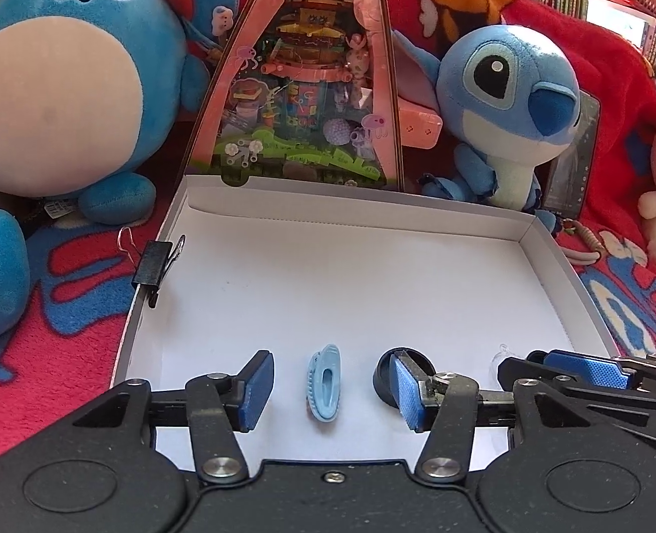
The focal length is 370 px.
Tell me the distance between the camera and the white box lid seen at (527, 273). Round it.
About 0.29 metres.

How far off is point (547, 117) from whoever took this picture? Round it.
0.24 metres, roughly.

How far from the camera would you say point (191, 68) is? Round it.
Close to 0.22 metres.

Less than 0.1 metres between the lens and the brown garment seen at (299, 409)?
I don't see the brown garment anywhere in the frame.

